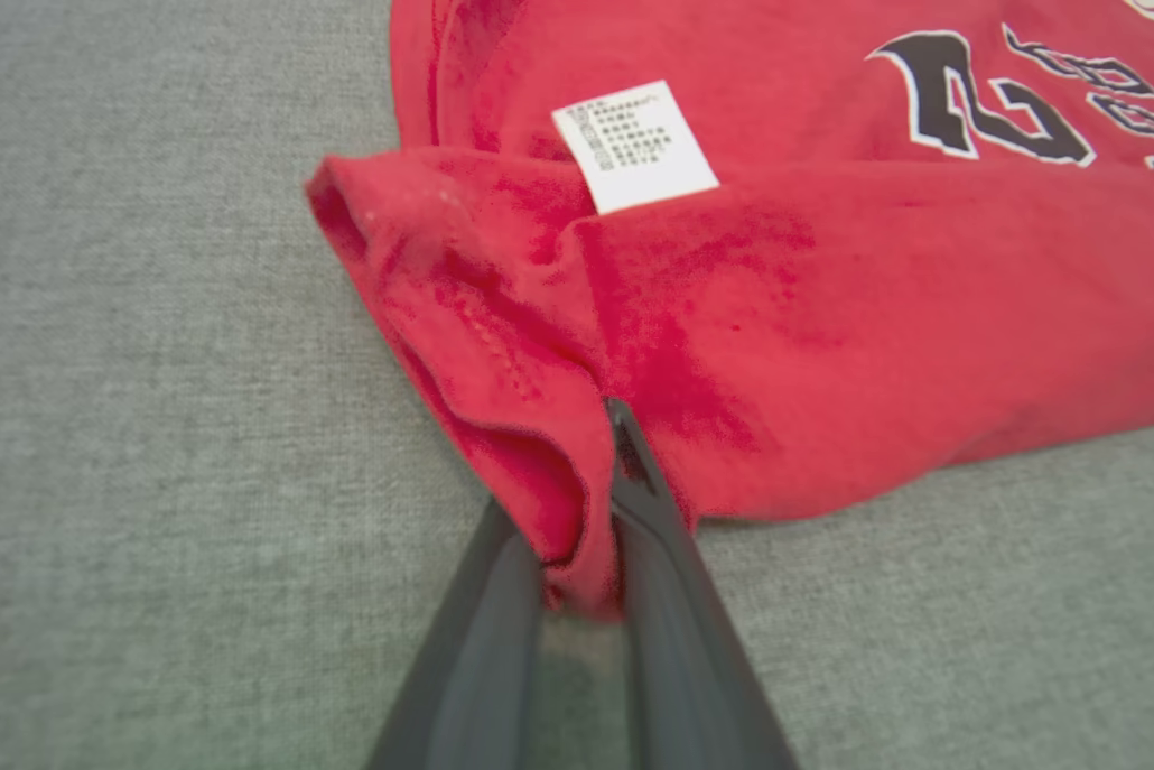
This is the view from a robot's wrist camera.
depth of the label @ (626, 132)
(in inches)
Around 4.3 inches.
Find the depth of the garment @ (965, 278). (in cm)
It's roughly 10.7 centimeters from the lens.
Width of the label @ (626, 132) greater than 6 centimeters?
no
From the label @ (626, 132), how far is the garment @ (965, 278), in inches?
I get 2.9 inches.
